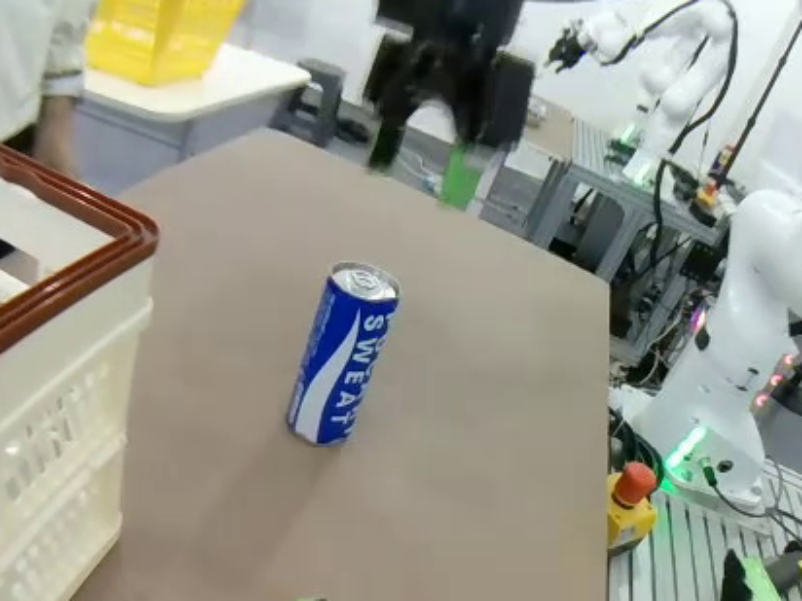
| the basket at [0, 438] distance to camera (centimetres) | 21.3 |
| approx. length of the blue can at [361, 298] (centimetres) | 14.0 |
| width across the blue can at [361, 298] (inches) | 1.9 |
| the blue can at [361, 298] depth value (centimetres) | 46.0 |
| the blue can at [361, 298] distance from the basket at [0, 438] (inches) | 10.8 |
